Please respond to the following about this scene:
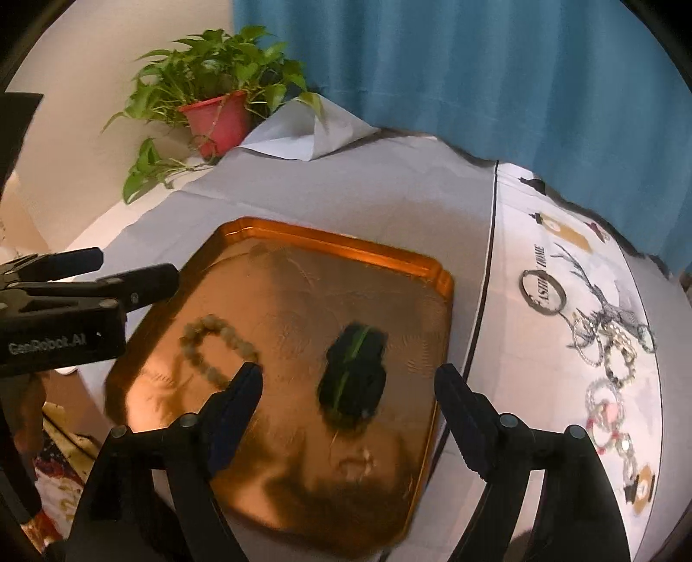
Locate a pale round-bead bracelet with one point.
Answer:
[216,346]

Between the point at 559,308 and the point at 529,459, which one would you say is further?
the point at 559,308

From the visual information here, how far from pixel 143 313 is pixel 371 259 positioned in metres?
0.240

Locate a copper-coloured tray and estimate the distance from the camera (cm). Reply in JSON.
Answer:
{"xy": [437, 277], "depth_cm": 23.9}

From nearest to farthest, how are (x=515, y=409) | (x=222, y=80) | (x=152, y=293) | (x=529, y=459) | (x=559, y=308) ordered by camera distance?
(x=529, y=459) < (x=152, y=293) < (x=515, y=409) < (x=559, y=308) < (x=222, y=80)

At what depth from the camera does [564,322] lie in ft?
0.688

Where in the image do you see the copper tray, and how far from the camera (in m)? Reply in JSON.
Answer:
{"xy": [346, 247], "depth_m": 0.263}

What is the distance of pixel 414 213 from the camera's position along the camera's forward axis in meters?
0.321

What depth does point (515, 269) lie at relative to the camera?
25.9cm

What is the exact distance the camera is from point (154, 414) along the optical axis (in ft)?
0.493

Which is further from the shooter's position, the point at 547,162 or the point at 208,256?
the point at 547,162

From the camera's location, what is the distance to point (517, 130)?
1.241ft

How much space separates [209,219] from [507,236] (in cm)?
39.8

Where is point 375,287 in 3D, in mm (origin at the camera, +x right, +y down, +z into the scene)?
(25, -4, 238)

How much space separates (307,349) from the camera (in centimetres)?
19.6

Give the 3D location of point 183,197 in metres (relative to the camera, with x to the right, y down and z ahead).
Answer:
(-0.277, -0.160, 0.367)

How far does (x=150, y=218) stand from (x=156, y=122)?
0.282 metres

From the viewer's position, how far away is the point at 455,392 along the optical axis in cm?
8.8

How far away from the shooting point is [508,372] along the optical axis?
0.180 metres

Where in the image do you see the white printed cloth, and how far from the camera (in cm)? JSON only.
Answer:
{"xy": [519, 208], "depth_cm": 35.6}
